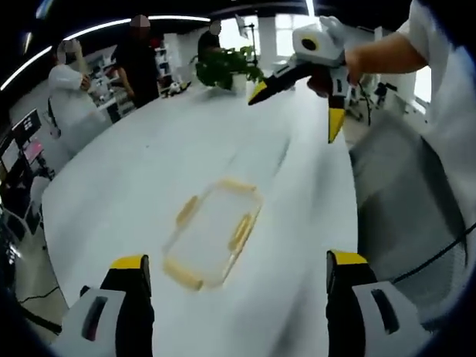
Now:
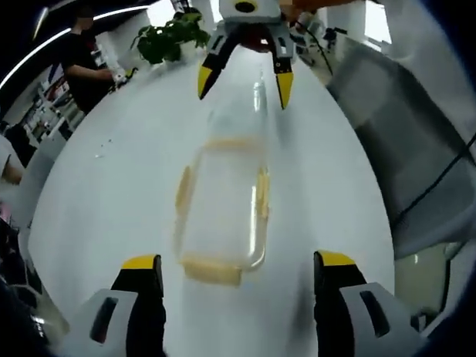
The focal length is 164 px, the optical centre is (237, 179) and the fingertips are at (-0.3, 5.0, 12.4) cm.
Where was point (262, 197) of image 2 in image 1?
[240, 237]
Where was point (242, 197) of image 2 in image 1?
[227, 231]
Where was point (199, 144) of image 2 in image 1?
[214, 179]
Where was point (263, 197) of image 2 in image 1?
[240, 237]
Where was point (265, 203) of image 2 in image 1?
[242, 241]
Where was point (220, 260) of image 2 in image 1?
[190, 270]
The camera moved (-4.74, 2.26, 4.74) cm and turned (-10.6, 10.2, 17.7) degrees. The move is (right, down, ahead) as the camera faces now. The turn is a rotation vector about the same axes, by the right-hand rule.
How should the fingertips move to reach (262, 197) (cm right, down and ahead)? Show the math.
In image 1: (240, 237)
Lens distortion: small
With the camera's turn undone = (240, 237) rotated by (10.6, -10.2, -17.7) degrees = (224, 206)
Shift in x = 224 - 262 = -38 px
Pixels from centre = 224 - 237 = -13 px
Depth = (focal length · move right - pixels from centre · move ahead) / shift = (164 · (-4.74) - (-13) · 4.74) / (-38) = (-777.36 - (-61.62)) / (-38) = -715.74 / (-38) = 18.8 cm
Right of the camera = (x - centre x) · depth / focal length = (262 - 237) · 18.8 / 164 = 2.9 cm
Down from the camera = (y - centre y) · depth / focal length = (197 - 179) · 18.8 / 164 = 2.1 cm
From the fingertips = (right, down, depth) - fingertips = (2.9, 2.1, 18.8) - (-0.3, 5.0, 12.4) = (3.2, -2.9, 6.4) cm
Would the fingertips close on that exact spot? no
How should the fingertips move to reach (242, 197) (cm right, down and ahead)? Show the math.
In image 1: (227, 231)
Lens distortion: small
With the camera's turn undone = (227, 231) rotated by (10.6, -10.2, -17.7) degrees = (210, 205)
Shift in x = 210 - 242 = -32 px
Pixels from centre = 210 - 237 = -27 px
Depth = (focal length · move right - pixels from centre · move ahead) / shift = (164 · (-4.74) - (-27) · 4.74) / (-32) = (-777.36 - (-127.98)) / (-32) = -649.38 / (-32) = 20.3 cm
Right of the camera = (x - centre x) · depth / focal length = (242 - 237) · 20.3 / 164 = 0.6 cm
Down from the camera = (y - centre y) · depth / focal length = (197 - 179) · 20.3 / 164 = 2.2 cm
From the fingertips = (right, down, depth) - fingertips = (0.6, 2.2, 20.3) - (-0.3, 5.0, 12.4) = (0.9, -2.8, 7.9) cm
Would the fingertips close on that exact spot? no
